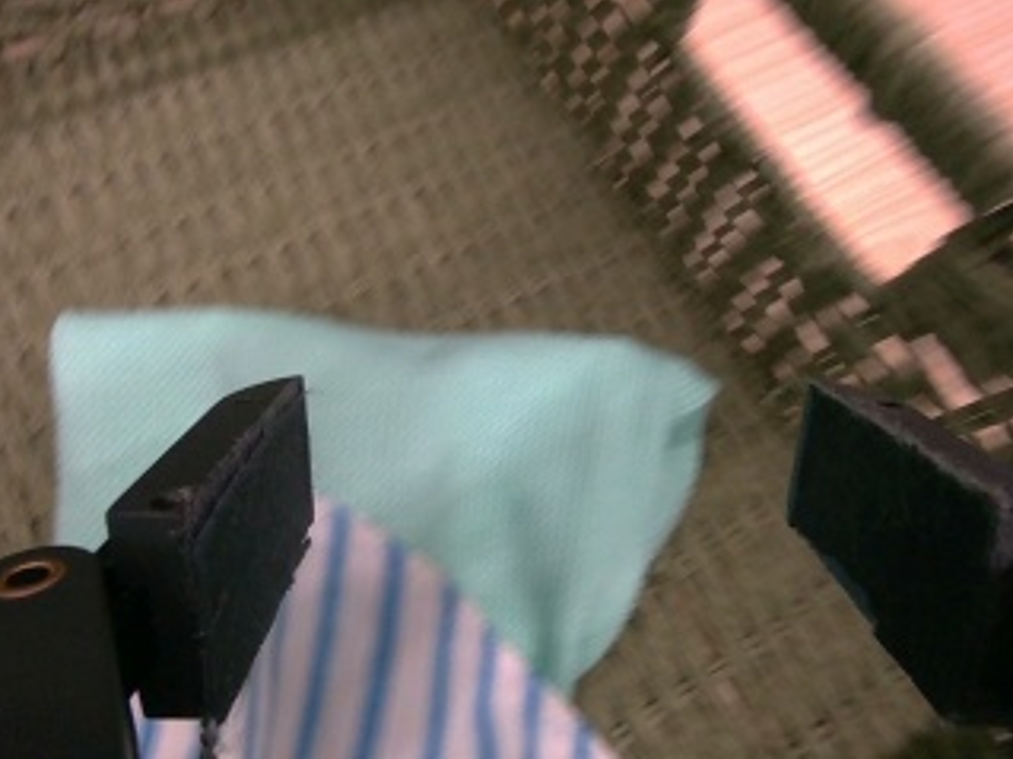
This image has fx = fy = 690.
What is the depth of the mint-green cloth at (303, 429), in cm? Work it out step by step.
Real size ≈ 19.1 cm
Edges: (53, 356), (666, 535)
Size in pixels = sqrt((666 - 53)^2 + (535 - 356)^2) = 639 px
Depth = focal length * real size / size in pixels = 690 * 19.1 / 639 = 20.6 cm
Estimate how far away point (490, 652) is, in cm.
18.8
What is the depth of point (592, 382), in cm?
21.0
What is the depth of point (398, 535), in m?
0.198
